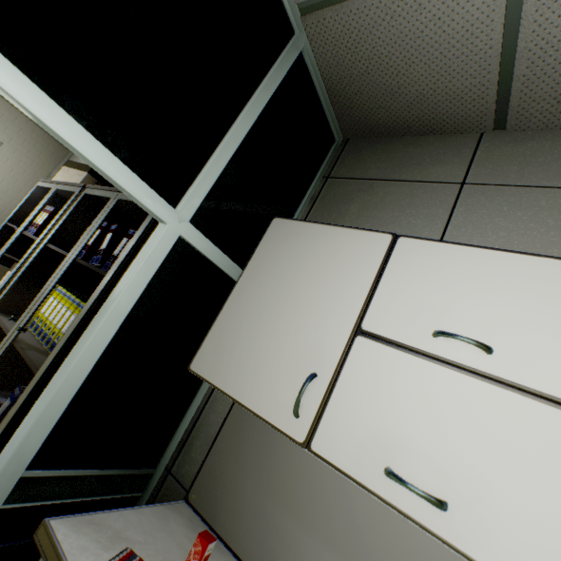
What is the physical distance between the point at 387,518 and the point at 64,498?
4.09ft

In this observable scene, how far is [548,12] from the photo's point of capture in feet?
3.72

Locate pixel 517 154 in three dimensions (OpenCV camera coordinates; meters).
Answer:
(1.18, -0.63, 1.50)

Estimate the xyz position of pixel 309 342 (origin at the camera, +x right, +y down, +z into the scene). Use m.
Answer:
(0.10, 0.22, 1.07)

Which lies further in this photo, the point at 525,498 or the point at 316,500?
the point at 316,500

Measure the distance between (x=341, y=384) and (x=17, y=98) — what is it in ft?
4.07

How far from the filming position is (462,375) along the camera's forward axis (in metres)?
0.82

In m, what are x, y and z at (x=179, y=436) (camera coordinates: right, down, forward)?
(-0.53, 0.82, 1.61)

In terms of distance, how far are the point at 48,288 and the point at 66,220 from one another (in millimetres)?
667

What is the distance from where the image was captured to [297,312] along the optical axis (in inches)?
45.5

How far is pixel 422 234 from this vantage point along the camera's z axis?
1.53 m

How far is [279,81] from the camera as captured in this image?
1.56 metres

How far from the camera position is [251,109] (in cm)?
147

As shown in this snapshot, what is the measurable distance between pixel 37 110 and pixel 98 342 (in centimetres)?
78

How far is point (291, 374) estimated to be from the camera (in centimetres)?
105

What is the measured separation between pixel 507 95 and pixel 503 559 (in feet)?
5.90

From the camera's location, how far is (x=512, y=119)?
5.00ft

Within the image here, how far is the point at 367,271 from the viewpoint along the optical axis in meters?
1.10

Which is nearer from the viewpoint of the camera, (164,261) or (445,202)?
(164,261)

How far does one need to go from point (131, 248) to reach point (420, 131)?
5.88ft

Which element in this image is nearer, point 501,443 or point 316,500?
point 501,443

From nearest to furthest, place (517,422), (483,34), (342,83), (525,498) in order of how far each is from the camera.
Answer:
(525,498)
(517,422)
(483,34)
(342,83)

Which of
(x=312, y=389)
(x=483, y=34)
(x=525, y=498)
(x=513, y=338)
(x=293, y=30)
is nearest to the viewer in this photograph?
(x=525, y=498)
